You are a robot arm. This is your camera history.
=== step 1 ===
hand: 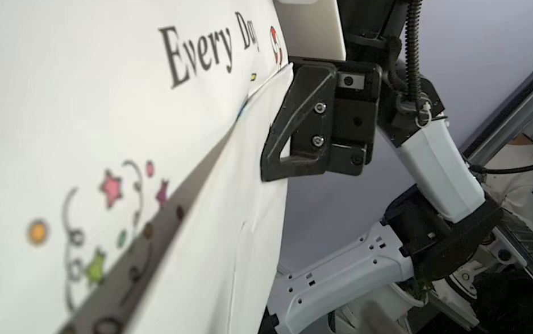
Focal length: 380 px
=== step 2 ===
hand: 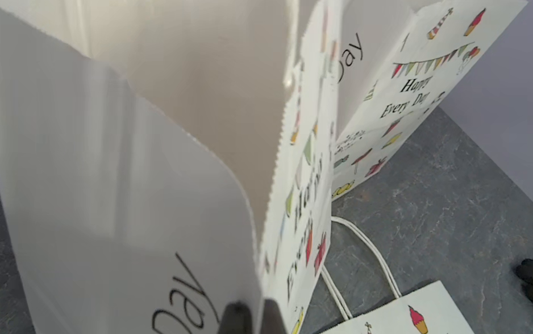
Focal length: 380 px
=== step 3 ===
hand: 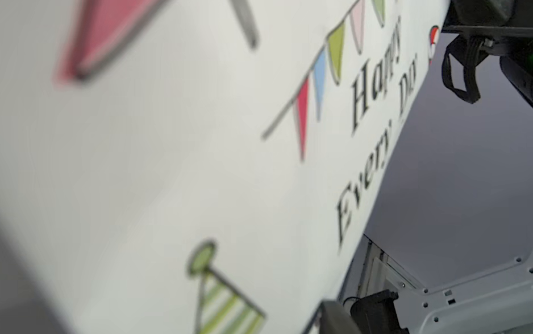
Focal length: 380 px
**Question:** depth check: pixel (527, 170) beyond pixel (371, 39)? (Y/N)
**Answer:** Y

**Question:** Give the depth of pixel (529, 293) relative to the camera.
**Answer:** 17.5 inches

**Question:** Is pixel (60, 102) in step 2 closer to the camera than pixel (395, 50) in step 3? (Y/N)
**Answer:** Y

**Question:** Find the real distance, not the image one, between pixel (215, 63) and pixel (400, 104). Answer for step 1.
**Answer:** 8.9 inches

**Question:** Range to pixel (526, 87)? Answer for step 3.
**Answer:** 11.4 inches

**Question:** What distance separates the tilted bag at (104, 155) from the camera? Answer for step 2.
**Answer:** 4.0 inches

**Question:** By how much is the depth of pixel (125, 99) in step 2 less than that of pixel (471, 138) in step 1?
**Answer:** 26.3 inches

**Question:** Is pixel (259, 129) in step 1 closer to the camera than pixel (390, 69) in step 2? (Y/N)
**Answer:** Y

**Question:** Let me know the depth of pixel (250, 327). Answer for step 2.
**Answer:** 3.5 inches

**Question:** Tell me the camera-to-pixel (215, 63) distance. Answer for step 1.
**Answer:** 4.8 inches

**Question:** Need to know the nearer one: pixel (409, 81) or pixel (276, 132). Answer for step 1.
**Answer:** pixel (276, 132)

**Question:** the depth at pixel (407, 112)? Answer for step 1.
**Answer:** 12.6 inches

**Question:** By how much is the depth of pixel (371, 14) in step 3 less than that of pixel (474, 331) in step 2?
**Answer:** 15.0 inches

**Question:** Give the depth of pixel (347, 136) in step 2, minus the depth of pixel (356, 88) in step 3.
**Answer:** 10.0 inches

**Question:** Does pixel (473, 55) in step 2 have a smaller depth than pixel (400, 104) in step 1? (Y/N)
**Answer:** N

